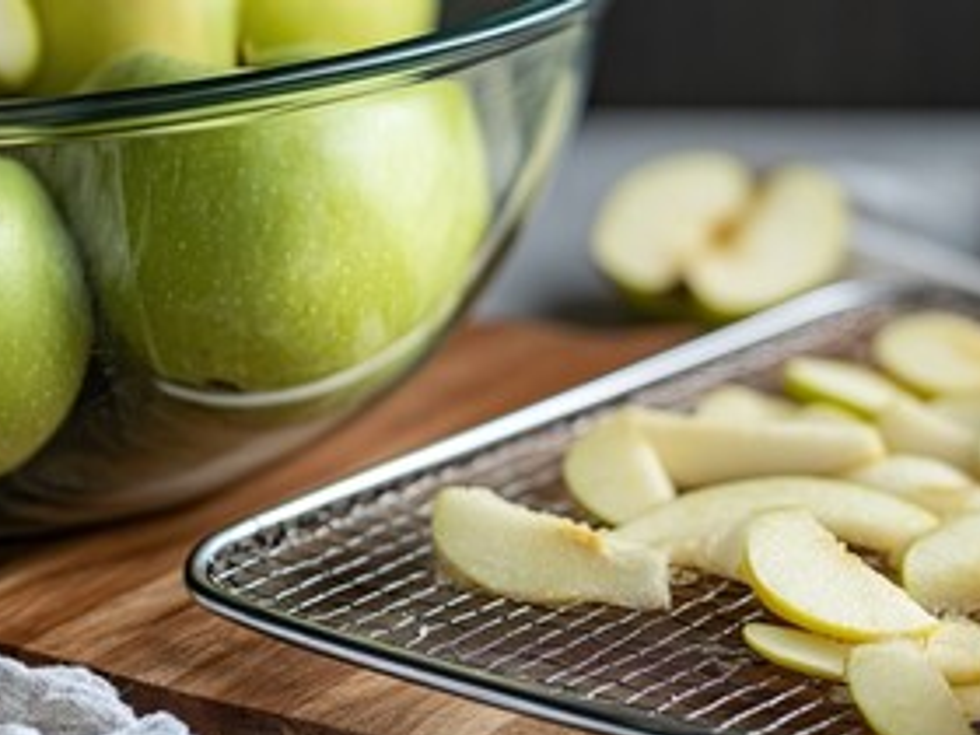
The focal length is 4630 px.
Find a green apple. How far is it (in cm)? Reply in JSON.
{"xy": [278, 232], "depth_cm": 89.7}
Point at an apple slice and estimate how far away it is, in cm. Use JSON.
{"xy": [750, 498], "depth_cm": 92.3}
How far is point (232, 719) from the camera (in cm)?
85.1
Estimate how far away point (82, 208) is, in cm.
88.3
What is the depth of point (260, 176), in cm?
89.1
